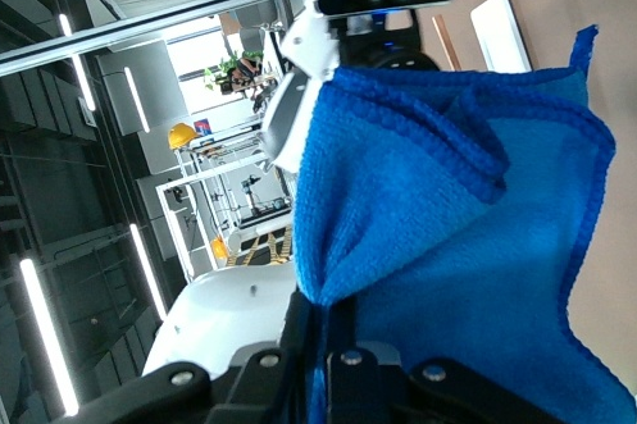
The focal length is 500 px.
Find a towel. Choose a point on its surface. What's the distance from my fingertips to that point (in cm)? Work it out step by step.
Where the fingertips would meet: at (323, 319), depth ≈ 16.4 cm
Towel: at (450, 187), depth ≈ 13.8 cm
Ahead = object depth - fingertip depth = 13.8 - 16.4 = -2.6 cm
Right of the fingertips ≈ 3.7 cm
Down from the fingertips ≈ -4.6 cm
Straight-line distance = √(ahead² + right² + down²) = √((-2.6)² + 3.7² + (-4.6)²) = 6.5 cm
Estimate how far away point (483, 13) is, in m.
0.813
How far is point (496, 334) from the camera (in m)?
0.153
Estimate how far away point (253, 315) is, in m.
0.332
